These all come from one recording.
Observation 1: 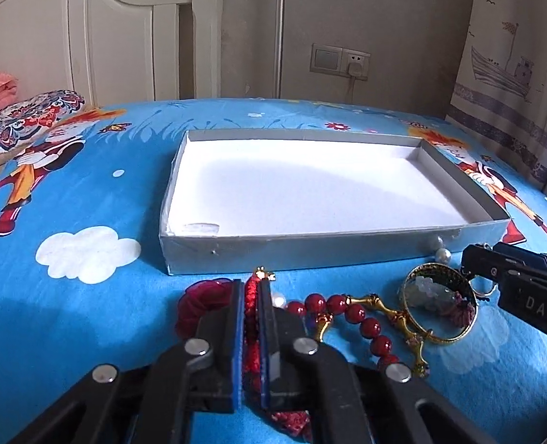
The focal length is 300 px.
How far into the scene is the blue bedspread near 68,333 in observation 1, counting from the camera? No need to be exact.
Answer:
13 centimeters
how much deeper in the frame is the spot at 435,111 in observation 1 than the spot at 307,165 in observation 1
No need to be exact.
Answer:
52 centimeters
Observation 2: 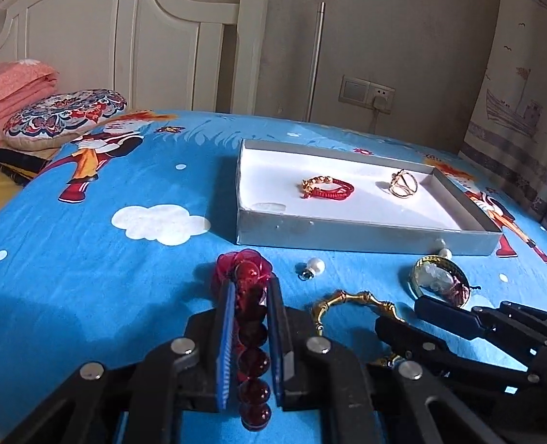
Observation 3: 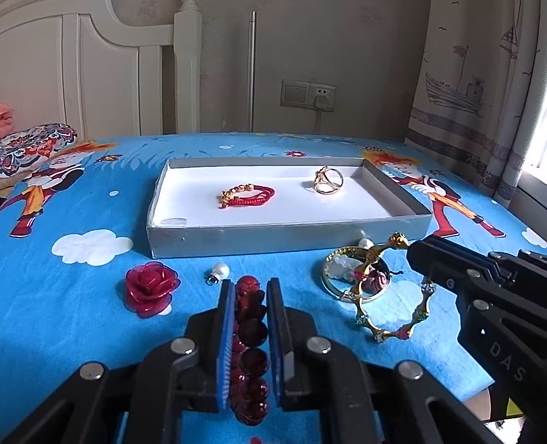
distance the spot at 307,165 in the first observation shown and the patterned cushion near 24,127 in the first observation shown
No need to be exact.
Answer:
61 centimeters
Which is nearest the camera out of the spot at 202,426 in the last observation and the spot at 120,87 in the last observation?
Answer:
the spot at 202,426 in the last observation
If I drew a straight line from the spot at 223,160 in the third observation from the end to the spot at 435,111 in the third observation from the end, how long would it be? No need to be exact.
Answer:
84 centimeters
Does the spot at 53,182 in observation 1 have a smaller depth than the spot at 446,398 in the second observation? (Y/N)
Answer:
N
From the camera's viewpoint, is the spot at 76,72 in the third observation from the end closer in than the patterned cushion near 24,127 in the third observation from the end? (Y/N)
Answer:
N
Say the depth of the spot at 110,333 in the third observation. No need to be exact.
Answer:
17 centimeters
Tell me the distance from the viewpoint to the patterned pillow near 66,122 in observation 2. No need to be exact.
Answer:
54 centimeters
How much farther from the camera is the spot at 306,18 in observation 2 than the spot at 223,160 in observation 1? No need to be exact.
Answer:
46 centimeters
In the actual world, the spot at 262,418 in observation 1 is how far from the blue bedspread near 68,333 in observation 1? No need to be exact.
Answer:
12 centimeters
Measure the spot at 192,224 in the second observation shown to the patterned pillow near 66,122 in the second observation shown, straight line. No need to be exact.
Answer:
55 centimeters
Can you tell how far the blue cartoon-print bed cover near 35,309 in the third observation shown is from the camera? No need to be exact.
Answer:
17 centimeters
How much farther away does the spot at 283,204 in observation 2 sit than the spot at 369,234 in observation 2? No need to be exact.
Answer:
6 centimeters
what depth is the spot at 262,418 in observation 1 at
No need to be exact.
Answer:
12 centimeters
